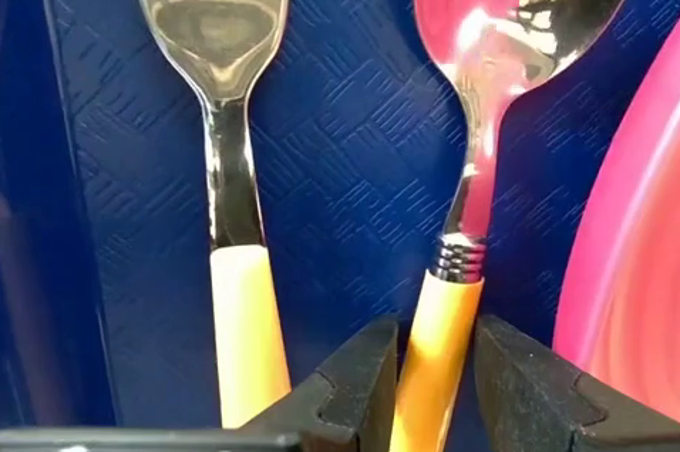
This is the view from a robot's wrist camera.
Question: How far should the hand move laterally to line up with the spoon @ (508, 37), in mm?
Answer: right 11mm

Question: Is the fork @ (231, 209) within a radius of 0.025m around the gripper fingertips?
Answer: no

